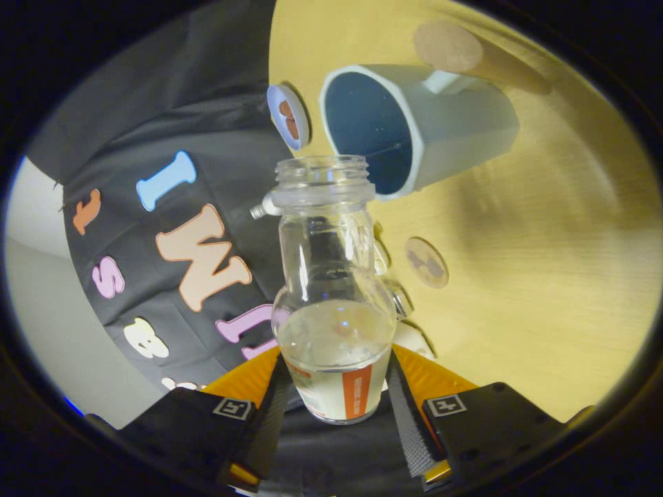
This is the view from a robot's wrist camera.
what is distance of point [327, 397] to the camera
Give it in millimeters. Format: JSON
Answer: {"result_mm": 99}
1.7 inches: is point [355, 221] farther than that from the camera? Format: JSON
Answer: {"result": true}
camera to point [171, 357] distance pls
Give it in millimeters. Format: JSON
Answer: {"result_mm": 749}
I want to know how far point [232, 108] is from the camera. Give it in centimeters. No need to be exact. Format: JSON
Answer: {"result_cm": 67}
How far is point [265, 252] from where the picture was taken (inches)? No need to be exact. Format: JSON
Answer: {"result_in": 31}
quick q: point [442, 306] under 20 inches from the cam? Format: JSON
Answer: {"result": true}
